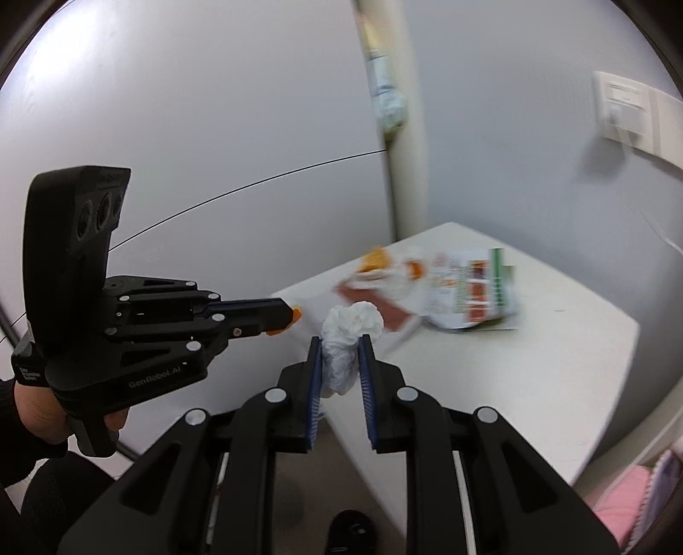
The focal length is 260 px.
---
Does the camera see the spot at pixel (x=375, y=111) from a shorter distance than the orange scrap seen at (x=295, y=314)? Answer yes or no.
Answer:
No.
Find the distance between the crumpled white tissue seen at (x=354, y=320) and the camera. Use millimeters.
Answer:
129
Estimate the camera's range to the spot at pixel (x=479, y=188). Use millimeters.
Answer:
383
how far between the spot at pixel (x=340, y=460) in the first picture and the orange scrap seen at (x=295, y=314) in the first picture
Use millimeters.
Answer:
644
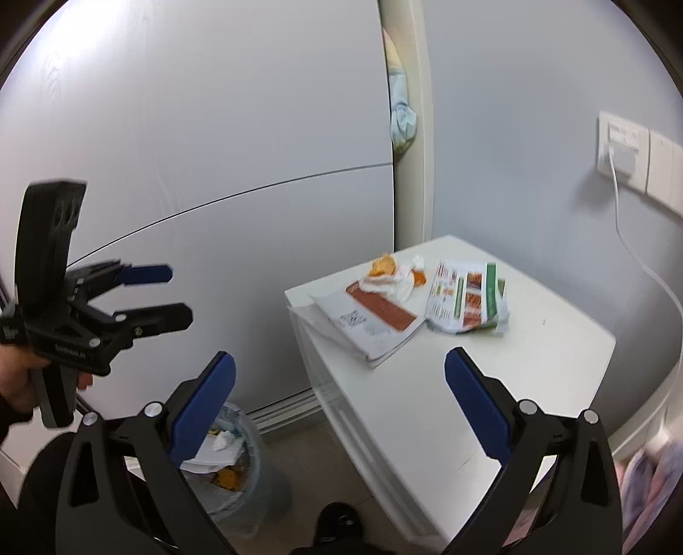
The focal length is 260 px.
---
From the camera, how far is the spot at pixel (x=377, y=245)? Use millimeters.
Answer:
576
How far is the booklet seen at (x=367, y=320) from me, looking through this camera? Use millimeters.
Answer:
312
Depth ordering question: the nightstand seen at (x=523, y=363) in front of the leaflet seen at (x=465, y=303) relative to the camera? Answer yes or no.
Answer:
Yes.
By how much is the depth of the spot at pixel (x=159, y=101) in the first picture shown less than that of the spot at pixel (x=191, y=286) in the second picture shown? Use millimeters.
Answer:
177
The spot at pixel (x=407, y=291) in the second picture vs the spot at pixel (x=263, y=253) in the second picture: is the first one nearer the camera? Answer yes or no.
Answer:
Yes.
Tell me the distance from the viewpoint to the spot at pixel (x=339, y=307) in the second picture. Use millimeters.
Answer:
337
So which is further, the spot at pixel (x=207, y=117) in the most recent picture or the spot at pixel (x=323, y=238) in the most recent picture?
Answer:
spot at pixel (x=323, y=238) in the most recent picture
